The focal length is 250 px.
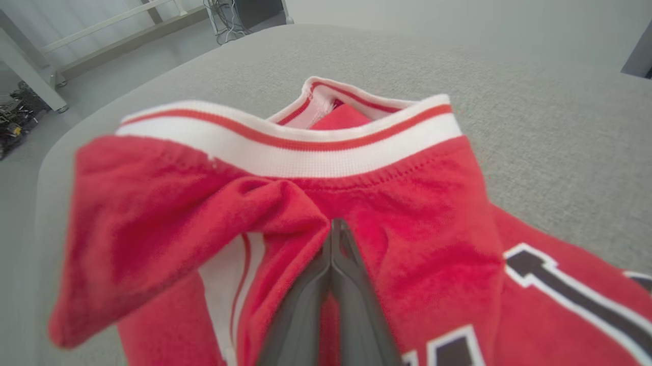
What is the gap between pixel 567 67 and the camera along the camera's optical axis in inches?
7.41

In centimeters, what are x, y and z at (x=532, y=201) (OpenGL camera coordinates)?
(10.1, 0.1, -12.0)

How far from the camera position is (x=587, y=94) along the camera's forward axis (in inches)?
6.60

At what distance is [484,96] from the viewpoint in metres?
0.178

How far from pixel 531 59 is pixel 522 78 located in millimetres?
27

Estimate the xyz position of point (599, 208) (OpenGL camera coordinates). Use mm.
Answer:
(126, -2, -110)

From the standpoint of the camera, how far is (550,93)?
0.174m

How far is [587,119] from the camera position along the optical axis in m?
0.151

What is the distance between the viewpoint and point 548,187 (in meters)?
0.123

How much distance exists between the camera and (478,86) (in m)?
0.182

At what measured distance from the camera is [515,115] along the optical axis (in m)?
0.164

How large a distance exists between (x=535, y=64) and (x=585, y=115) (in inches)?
2.63

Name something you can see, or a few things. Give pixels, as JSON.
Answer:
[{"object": "red cloth", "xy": [407, 203]}]

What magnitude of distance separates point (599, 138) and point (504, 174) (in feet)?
0.221

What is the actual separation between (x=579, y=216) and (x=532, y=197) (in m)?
0.020
